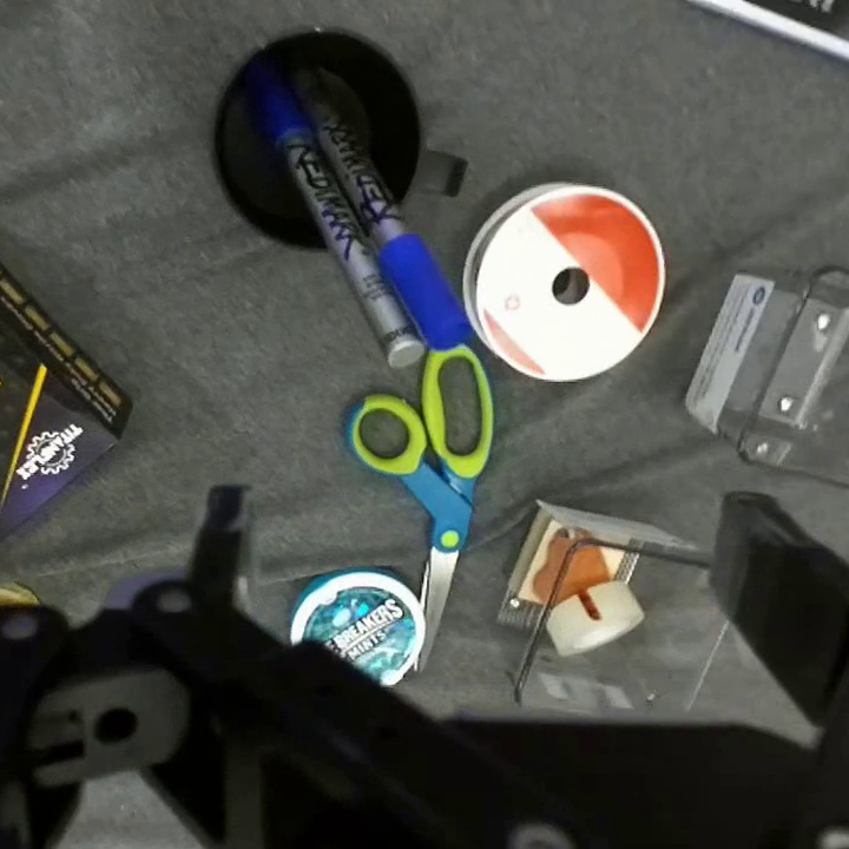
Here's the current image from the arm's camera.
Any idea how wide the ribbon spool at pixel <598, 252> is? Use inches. 4.3 inches
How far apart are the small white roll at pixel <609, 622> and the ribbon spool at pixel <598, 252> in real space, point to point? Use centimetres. 20.6 centimetres
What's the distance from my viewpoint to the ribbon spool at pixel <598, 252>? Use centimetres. 45.1 centimetres
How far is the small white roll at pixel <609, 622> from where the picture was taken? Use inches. 19.3 inches
